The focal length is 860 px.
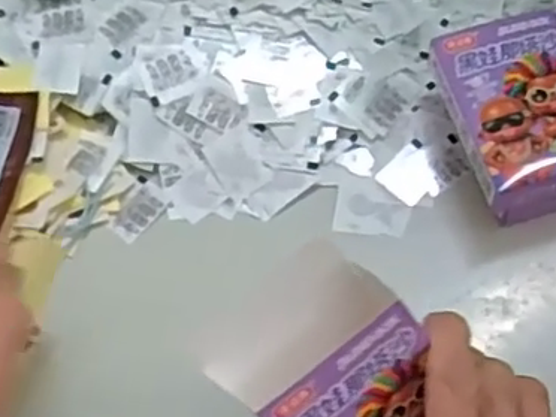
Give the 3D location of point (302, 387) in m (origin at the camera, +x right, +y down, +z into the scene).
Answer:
(0.009, 0.064, 0.303)

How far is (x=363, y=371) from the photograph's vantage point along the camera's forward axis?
31.0 cm

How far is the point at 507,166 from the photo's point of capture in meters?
0.386

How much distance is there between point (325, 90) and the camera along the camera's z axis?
1.448 ft

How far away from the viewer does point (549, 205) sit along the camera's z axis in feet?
1.342

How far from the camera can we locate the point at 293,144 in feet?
1.439

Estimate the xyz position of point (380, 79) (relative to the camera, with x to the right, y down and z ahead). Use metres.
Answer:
(0.054, -0.067, 0.449)

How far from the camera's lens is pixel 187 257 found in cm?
43.2

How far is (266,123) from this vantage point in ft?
1.445

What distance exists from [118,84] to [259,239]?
0.105 meters

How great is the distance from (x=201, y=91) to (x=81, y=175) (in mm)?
72

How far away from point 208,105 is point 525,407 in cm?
22.1

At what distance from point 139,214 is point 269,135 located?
76 millimetres

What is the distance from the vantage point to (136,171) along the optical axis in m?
0.448

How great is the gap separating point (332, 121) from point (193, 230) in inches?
3.50

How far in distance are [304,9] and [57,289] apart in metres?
0.185

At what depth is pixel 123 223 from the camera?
0.441 metres

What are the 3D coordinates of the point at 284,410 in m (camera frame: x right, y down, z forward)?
(0.003, 0.072, 0.304)

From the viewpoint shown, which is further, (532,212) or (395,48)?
(395,48)
